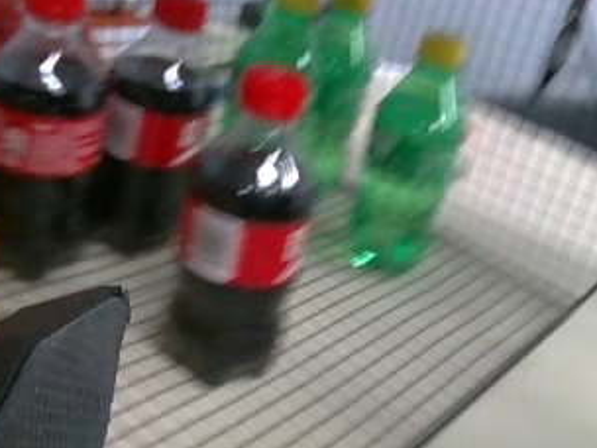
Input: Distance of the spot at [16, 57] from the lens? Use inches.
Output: 14.4 inches
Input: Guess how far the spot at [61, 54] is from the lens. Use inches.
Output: 14.7 inches
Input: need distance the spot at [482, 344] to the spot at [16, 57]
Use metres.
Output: 0.314 metres
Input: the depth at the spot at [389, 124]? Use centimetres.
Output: 47.3 centimetres
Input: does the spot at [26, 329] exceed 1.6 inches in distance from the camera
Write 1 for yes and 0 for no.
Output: 1
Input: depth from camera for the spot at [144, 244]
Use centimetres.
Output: 47.4 centimetres
